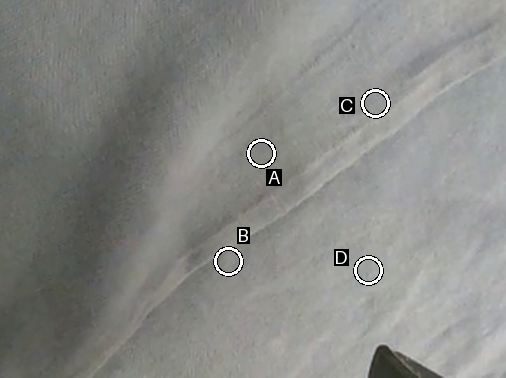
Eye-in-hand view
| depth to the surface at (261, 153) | 17.5 cm. |
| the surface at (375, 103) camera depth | 18.7 cm. |
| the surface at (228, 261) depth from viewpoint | 18.0 cm. |
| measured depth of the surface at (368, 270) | 20.5 cm. |
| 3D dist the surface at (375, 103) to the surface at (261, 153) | 3.4 cm. |
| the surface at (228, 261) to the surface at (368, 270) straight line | 4.7 cm. |
